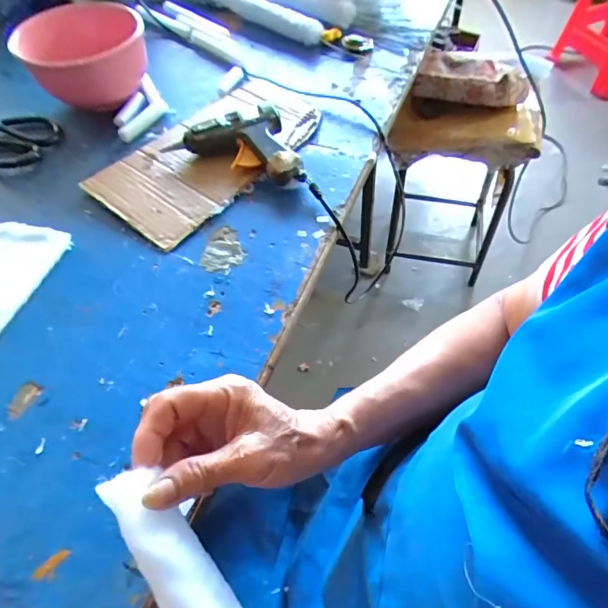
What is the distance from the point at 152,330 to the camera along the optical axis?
0.38 metres

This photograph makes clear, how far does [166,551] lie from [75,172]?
46.8cm

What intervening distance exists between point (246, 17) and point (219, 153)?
1.161ft

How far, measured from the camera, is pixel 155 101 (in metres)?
0.58

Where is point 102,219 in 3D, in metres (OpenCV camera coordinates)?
(-0.212, -0.085, 0.469)

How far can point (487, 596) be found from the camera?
0.428 ft

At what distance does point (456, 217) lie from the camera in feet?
4.48

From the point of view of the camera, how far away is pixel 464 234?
1.34 meters

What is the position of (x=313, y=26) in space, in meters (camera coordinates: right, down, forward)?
(0.017, -0.392, 0.655)

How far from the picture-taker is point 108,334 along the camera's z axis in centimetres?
38.3

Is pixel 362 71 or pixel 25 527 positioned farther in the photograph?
pixel 362 71

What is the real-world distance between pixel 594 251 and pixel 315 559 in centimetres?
28.9

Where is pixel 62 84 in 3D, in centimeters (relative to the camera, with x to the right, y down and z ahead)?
(-28.1, -25.2, 54.1)

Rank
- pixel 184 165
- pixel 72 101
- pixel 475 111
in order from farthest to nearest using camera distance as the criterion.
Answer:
1. pixel 475 111
2. pixel 72 101
3. pixel 184 165

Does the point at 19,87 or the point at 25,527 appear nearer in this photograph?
the point at 25,527

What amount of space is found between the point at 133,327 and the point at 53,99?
370 millimetres

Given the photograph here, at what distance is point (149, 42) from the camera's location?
0.70 meters

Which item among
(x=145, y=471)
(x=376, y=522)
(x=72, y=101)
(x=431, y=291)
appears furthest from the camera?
(x=431, y=291)

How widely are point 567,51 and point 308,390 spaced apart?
1.62 meters

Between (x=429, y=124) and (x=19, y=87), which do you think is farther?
(x=429, y=124)

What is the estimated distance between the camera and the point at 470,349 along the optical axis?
31.4 cm

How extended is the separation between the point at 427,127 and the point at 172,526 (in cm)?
88.7

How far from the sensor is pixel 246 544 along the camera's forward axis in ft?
1.26
